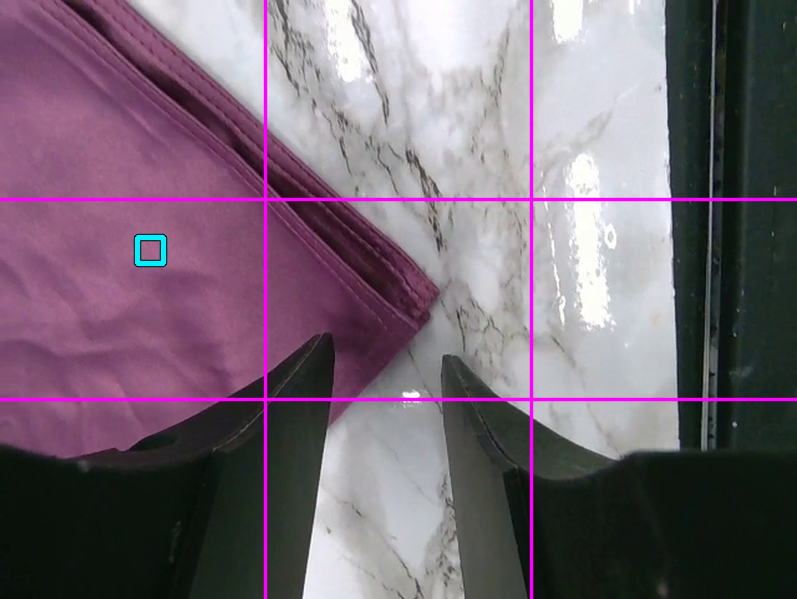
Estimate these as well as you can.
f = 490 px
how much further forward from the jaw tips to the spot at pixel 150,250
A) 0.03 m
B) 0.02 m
A
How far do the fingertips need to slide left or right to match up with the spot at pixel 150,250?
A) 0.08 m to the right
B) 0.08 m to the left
B
